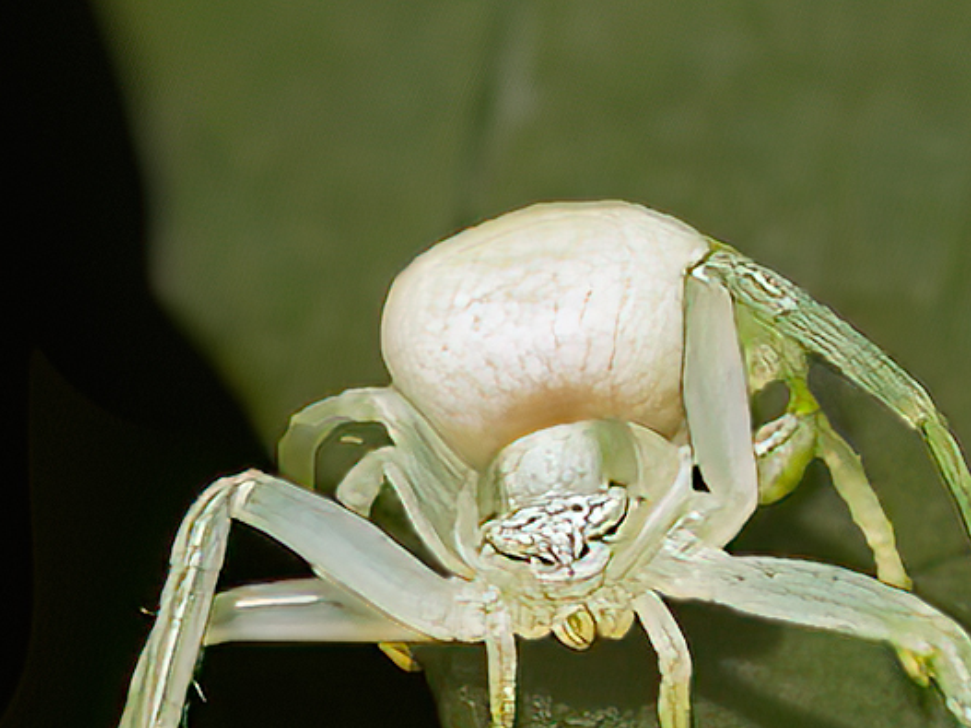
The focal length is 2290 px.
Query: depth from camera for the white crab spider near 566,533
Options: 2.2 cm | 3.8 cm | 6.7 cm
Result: 3.8 cm
